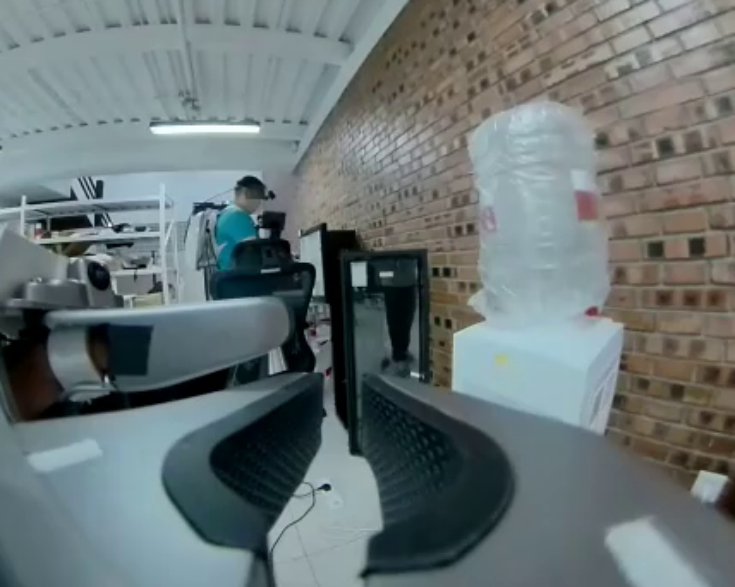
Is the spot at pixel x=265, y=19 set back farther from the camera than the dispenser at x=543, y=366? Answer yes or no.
Yes
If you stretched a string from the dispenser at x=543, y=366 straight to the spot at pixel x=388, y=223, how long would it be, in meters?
Around 1.21 m, point to point.
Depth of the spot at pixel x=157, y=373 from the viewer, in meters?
Its depth is about 0.08 m.
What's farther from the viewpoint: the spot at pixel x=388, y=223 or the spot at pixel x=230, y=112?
The more distant is the spot at pixel x=230, y=112.
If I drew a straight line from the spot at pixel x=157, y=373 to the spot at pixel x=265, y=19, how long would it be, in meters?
About 2.37 m.
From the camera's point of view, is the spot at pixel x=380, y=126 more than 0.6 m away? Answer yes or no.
Yes
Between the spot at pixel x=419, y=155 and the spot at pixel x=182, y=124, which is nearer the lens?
Looks like the spot at pixel x=419, y=155.
